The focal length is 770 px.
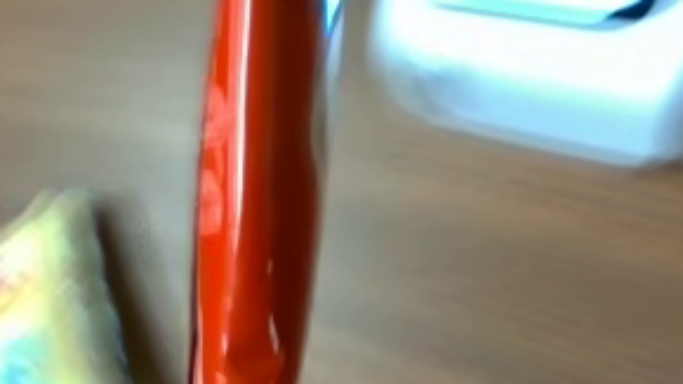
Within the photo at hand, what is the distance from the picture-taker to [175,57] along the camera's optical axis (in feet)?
1.13

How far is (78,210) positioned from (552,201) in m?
0.20

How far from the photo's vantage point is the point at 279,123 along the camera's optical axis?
0.07 metres

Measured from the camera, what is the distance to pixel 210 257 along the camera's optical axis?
0.07 metres

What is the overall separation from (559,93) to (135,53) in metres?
0.21

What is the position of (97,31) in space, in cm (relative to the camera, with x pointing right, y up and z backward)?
(-12.1, 7.9, -36.4)

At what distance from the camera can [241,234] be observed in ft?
0.24

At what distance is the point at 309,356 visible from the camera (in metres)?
0.29

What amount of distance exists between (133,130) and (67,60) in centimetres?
6.1

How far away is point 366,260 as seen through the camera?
294 mm

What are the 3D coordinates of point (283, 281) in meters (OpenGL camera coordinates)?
(-0.006, -0.009, -0.074)

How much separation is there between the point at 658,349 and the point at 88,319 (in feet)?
0.68

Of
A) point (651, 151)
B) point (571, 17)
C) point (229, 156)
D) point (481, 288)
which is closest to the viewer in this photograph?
point (229, 156)

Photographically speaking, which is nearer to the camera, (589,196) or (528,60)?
(528,60)

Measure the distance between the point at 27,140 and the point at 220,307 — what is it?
0.33 metres

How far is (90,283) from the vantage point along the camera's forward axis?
32.0 cm

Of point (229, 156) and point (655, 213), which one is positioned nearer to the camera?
point (229, 156)

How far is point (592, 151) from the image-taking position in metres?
0.27

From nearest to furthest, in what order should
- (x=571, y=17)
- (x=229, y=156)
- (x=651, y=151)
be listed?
(x=229, y=156) → (x=571, y=17) → (x=651, y=151)

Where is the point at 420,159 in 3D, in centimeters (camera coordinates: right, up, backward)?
(2.8, 1.3, -29.4)

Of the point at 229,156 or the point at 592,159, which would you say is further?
the point at 592,159

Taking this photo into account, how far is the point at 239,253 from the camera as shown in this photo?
0.238ft

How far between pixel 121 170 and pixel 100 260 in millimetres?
42
